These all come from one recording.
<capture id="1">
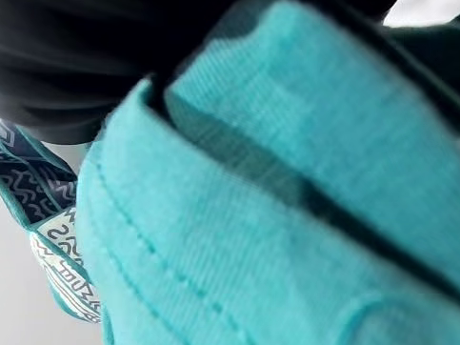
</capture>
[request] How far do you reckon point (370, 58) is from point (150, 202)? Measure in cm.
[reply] 4.9 centimeters
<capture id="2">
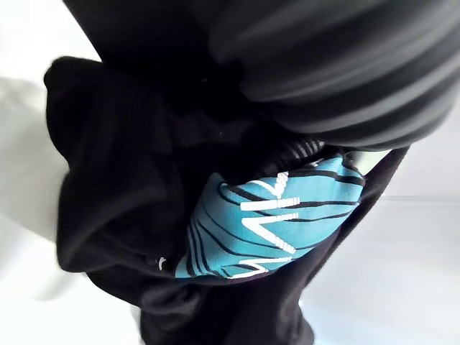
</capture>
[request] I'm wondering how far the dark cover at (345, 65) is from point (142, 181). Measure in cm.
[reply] 6.0 centimeters
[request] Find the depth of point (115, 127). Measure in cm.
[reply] 6.4 centimeters
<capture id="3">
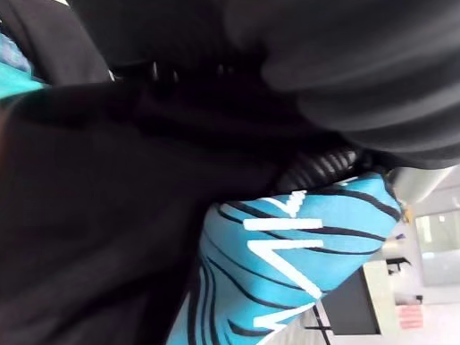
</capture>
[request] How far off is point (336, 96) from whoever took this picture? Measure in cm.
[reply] 6.0 centimeters
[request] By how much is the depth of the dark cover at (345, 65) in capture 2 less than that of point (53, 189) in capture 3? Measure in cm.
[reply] 6.5 centimeters
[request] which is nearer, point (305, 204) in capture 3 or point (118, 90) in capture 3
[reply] Point (305, 204) in capture 3
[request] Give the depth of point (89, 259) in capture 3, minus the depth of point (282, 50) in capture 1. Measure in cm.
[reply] 5.8 centimeters
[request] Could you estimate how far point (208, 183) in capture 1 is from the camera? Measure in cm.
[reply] 5.4 centimeters
